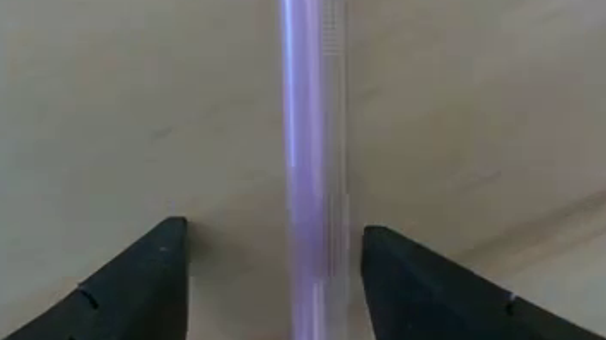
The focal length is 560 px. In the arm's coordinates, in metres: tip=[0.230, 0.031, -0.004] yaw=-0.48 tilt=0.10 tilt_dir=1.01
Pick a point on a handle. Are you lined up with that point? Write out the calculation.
Handle: pixel (306, 129)
Going straight down, the gripper lands at: (282, 247)
Offset right in the image ≈ 0.003 m
Offset up in the image ≈ 0.025 m
Image right, in the arm's axes = (cos(yaw), sin(yaw)) = (cos(-0.48), sin(-0.48)) = (0.887, -0.462)
Image up, in the arm's axes = (-sin(yaw), cos(yaw)) = (0.462, 0.887)
Move = offset right · image right + offset up · image up = 0.003 · (0.887, -0.462) + 0.025 · (0.462, 0.887) = (0.014, 0.021) m
Goal = tip + move = (0.230, 0.031) + (0.014, 0.021) = (0.244, 0.052) m
Distance to move = √(0.014² + 0.021²) = 0.025 m
Lined up (within 0.02 m)? 0.025 ≥ 0.02, so no
